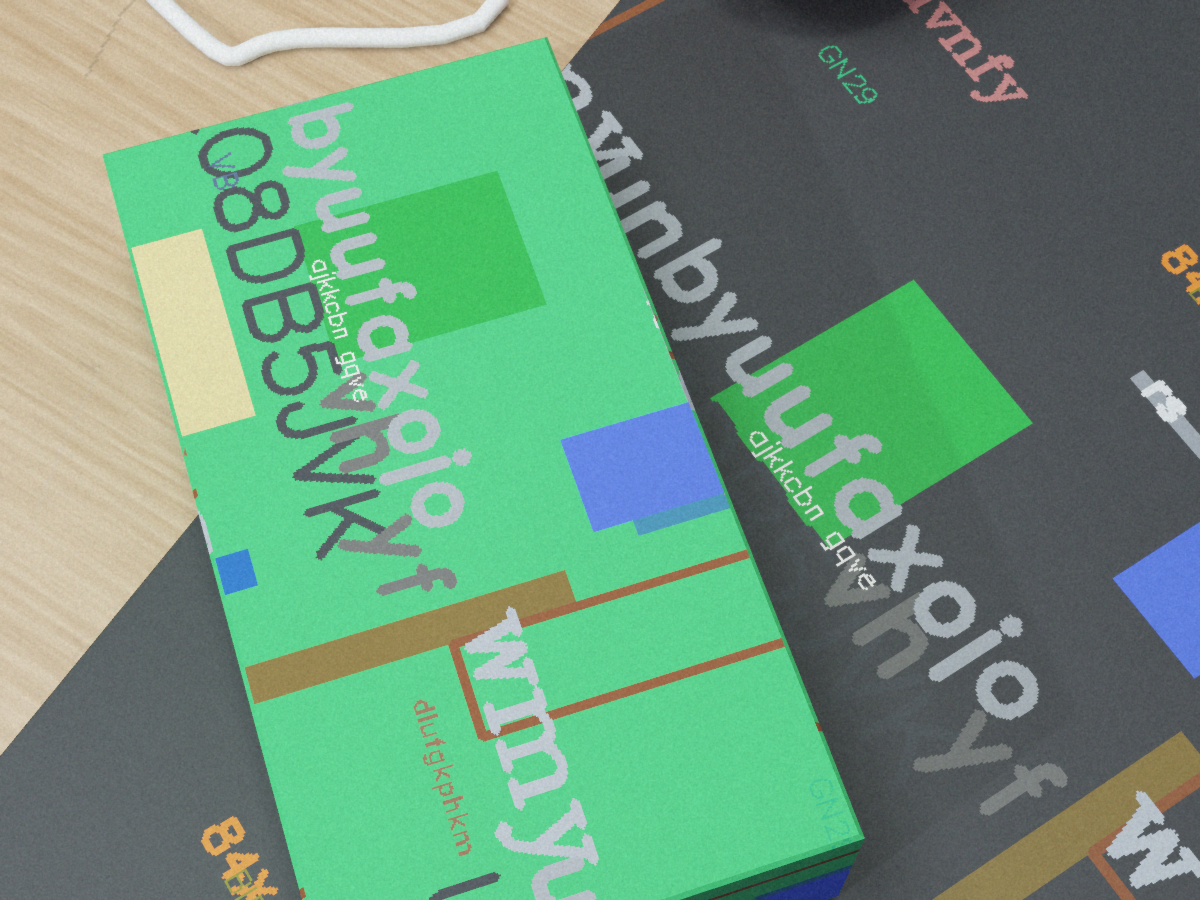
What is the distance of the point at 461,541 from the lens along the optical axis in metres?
0.35

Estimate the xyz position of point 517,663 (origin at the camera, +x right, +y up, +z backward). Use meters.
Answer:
(-0.014, -0.036, -0.342)

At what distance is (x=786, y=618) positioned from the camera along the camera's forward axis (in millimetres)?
389

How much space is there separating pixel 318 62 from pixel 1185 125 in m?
0.19

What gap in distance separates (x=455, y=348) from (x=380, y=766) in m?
0.08

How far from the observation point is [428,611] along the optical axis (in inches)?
13.61

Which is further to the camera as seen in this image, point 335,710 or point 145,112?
point 145,112

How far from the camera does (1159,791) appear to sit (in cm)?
37.4

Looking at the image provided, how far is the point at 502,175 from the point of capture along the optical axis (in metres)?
0.39

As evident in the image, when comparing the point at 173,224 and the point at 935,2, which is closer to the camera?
the point at 173,224

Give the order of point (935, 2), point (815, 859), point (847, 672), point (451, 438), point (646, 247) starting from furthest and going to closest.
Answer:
point (935, 2)
point (646, 247)
point (847, 672)
point (451, 438)
point (815, 859)

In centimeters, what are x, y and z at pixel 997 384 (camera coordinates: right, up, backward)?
(8.1, 1.3, -41.2)

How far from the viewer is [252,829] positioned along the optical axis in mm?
370

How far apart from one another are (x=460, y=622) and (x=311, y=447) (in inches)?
1.70

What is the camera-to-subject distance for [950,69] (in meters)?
0.45

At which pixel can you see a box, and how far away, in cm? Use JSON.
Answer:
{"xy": [469, 508], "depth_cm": 35.4}

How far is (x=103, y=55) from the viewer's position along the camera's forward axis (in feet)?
1.46

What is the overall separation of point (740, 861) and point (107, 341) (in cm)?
17.6
